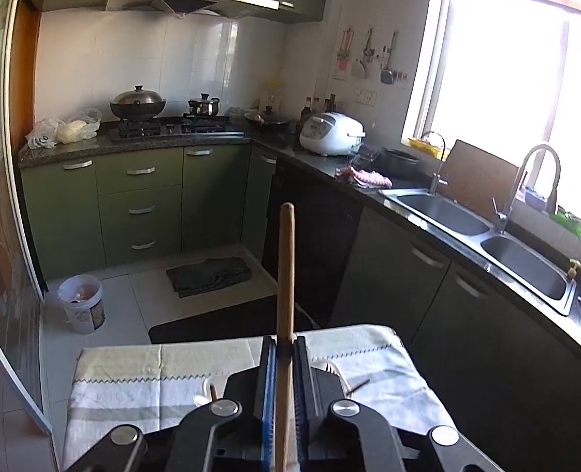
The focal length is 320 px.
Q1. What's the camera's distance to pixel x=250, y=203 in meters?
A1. 1.89

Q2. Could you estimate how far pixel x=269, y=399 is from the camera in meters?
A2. 0.08

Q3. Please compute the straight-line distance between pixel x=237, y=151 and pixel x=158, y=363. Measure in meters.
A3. 1.47

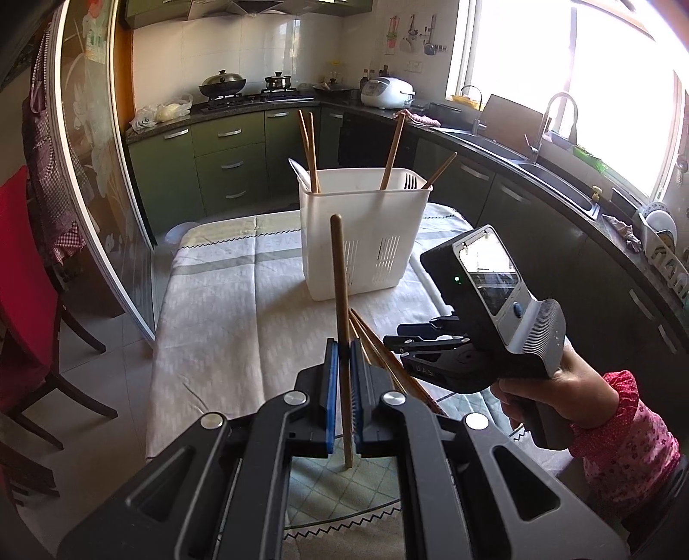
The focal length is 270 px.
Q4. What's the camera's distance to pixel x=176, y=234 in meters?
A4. 1.33

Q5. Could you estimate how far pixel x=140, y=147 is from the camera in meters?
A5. 1.04

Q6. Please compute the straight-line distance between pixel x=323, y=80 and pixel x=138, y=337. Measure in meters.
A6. 2.36

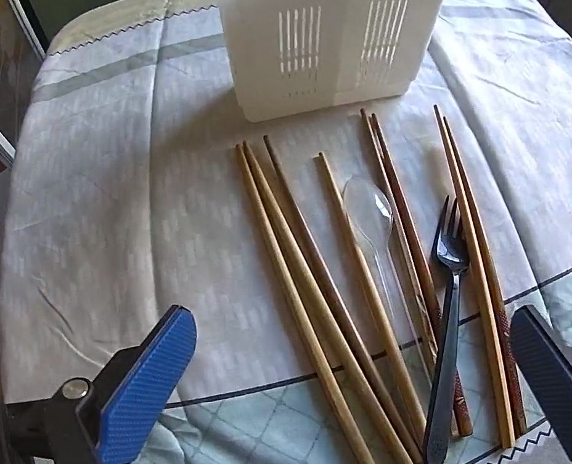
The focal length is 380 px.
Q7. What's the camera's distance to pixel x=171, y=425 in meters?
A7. 0.19

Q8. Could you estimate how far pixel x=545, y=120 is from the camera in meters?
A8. 0.26

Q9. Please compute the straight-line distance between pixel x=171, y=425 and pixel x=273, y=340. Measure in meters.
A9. 0.08

